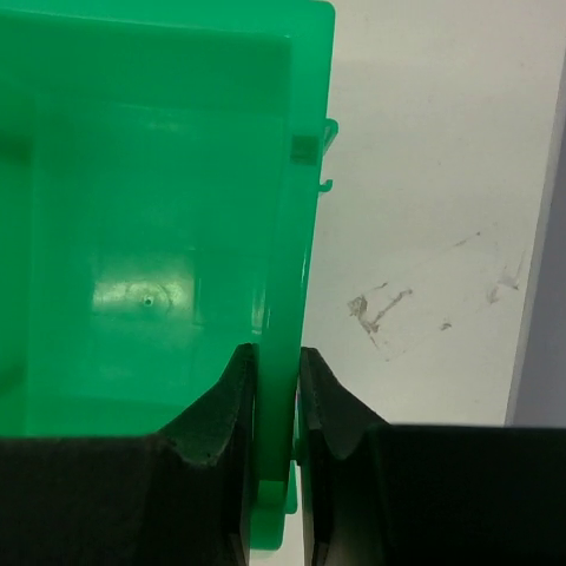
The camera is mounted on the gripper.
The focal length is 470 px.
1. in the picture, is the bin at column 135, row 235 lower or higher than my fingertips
The bin at column 135, row 235 is higher in the picture.
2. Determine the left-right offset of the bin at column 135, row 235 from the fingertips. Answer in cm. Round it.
My estimate is 7 cm left.
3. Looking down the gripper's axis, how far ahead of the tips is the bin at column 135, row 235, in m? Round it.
It's 0.07 m.
